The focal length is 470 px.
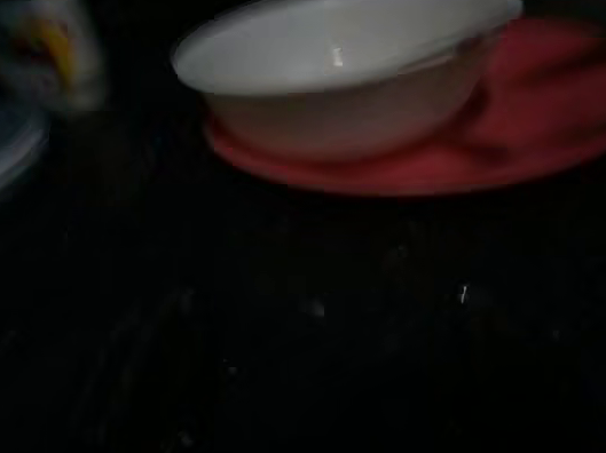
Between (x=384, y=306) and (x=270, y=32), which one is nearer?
(x=384, y=306)

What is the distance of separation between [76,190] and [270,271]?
0.141m

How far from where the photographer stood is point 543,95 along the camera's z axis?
0.737ft

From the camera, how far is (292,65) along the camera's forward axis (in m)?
0.268

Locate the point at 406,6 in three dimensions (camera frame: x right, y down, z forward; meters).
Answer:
(0.054, -0.115, 0.246)

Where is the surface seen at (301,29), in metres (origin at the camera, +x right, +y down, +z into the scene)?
(0.000, -0.114, 0.271)

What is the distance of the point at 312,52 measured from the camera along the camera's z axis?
0.268 m

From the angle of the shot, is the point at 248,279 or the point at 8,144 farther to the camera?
the point at 8,144

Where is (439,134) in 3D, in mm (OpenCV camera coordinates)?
(62, -41, 212)

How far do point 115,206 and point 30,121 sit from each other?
13.7cm

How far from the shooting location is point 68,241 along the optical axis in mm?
205

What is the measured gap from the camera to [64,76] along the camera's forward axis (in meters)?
0.339

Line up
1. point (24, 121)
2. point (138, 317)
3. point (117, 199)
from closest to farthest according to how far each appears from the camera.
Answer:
point (138, 317) → point (117, 199) → point (24, 121)

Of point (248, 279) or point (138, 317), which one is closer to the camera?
point (138, 317)

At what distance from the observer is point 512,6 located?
0.633 ft

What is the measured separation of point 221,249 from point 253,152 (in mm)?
54

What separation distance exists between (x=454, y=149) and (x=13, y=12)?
0.299 m

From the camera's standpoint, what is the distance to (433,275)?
0.150 m

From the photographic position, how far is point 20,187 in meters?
0.274

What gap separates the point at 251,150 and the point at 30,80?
22.2 centimetres

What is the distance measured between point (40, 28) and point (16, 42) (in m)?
0.020

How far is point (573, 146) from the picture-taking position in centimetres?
17.5

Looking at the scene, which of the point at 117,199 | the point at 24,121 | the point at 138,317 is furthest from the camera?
the point at 24,121
